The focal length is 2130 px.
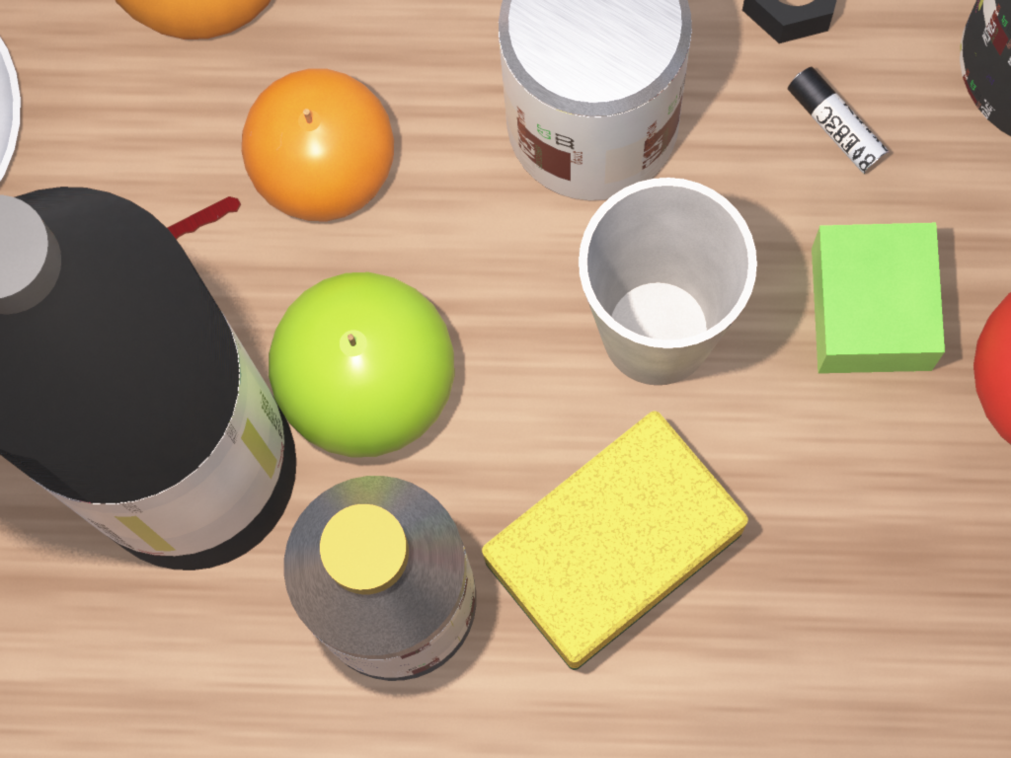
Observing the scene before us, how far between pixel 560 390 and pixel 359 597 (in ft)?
0.566

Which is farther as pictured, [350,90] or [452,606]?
[350,90]

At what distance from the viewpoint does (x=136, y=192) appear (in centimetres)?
91.8

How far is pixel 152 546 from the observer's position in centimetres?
81.8

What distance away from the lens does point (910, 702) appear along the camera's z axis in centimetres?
85.7

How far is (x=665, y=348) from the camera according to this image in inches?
31.17

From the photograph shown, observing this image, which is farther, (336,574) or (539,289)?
(539,289)

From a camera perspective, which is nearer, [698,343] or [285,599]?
[698,343]

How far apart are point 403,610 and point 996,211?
0.322 metres

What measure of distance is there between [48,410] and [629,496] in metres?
0.283

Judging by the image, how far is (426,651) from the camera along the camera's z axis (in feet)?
2.639

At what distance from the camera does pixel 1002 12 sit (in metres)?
0.833

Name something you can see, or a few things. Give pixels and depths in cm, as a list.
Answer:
- sponge [614,540]: 84.3 cm
- can [593,89]: 80.6 cm

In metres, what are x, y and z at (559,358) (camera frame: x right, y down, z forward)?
(0.023, -0.009, 0.895)

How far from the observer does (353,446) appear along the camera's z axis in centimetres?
84.3

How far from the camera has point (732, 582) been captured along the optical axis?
871 millimetres

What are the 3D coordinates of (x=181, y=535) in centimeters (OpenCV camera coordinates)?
(-12.2, 5.9, 80.2)

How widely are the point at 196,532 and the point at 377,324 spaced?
10.7 cm
